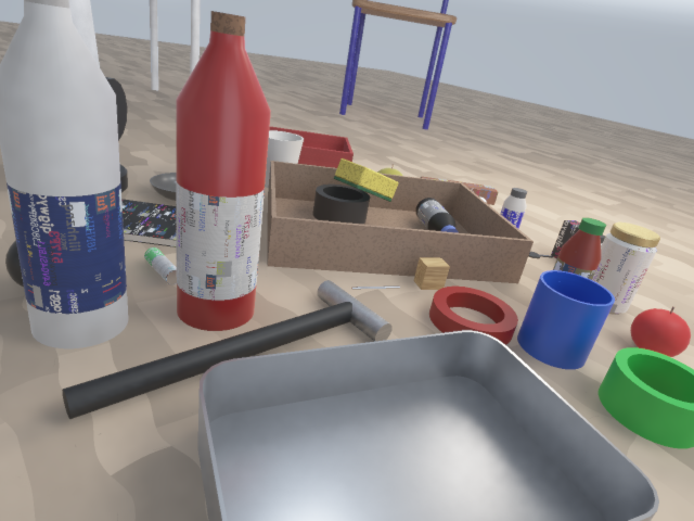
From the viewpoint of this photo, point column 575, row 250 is 24 in away.
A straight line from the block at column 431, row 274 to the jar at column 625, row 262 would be 11 in long.
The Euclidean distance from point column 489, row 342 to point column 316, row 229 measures 11 in.
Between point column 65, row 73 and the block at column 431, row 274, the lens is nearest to point column 65, row 73.
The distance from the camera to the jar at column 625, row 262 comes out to 26 in.
